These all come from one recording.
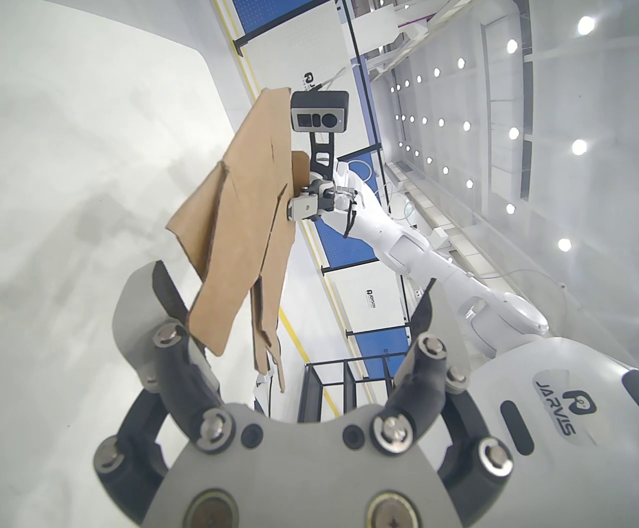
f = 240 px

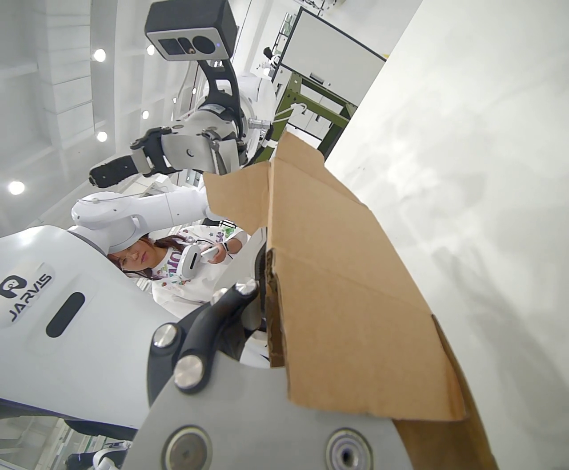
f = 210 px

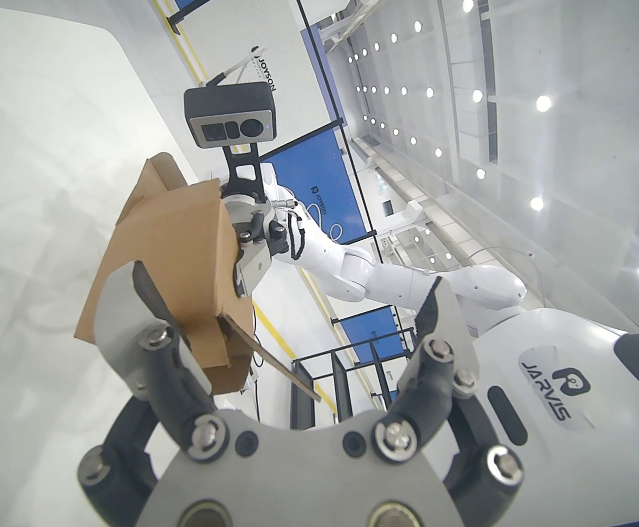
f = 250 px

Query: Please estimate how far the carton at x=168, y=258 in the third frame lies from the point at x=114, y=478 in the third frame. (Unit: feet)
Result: 0.3
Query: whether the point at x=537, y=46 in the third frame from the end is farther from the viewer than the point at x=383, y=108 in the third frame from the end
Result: No
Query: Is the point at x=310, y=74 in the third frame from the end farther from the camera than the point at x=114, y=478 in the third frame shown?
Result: Yes
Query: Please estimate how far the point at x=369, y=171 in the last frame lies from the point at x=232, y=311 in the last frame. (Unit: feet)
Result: 21.9
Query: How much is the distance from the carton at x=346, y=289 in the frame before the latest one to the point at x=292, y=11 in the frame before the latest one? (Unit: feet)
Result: 19.1
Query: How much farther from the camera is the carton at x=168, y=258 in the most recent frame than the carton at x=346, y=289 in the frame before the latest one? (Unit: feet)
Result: 0.2
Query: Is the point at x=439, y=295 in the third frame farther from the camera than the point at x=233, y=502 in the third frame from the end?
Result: Yes
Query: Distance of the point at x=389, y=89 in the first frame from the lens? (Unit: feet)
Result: 18.9
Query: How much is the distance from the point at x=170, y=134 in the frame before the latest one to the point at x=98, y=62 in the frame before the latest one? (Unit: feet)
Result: 17.0
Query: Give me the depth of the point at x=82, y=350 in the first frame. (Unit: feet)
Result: 0.7
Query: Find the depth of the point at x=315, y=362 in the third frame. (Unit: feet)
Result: 8.9
